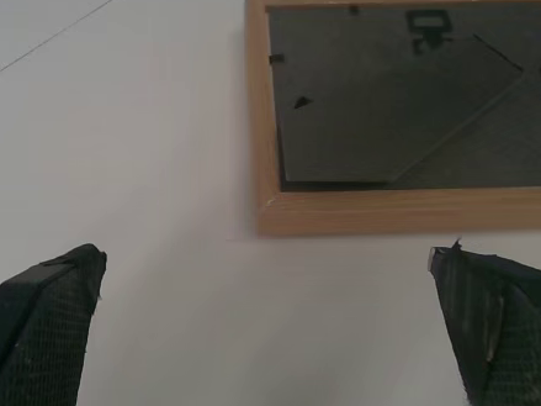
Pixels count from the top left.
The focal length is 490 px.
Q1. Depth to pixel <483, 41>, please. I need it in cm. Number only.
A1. 23.0

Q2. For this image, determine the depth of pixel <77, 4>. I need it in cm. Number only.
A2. 27.1

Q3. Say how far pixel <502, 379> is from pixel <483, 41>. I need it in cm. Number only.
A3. 19.2

